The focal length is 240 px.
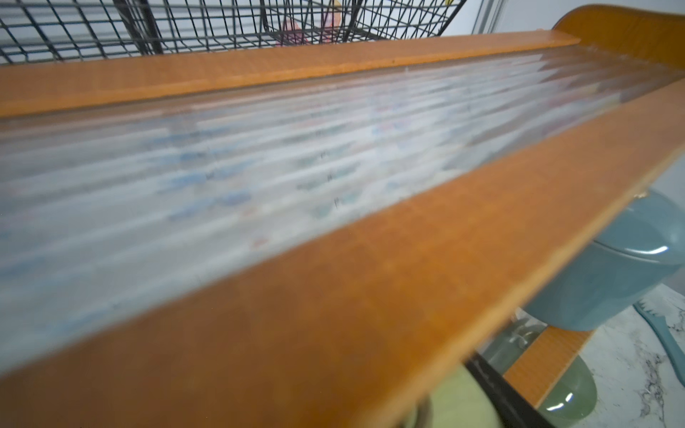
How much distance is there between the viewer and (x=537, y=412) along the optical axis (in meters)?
0.061

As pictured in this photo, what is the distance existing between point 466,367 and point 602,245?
10.5 centimetres

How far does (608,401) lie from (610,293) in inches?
10.49

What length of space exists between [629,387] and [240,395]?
0.462 m

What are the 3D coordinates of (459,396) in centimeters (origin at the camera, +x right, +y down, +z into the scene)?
(3.1, 4.5, 6.5)

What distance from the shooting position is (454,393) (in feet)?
0.211

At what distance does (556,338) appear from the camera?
0.553 ft

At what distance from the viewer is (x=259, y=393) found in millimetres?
63

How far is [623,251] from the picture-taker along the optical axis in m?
0.113

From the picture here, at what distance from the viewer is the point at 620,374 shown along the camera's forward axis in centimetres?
30.0

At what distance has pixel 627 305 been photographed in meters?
0.143

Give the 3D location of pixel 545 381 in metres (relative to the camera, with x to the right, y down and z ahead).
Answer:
(0.123, 0.094, 0.148)

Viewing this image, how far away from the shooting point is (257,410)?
0.200 feet

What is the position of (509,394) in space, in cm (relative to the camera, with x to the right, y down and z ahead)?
(4.3, 4.4, 6.4)

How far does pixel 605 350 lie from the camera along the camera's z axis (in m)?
0.318
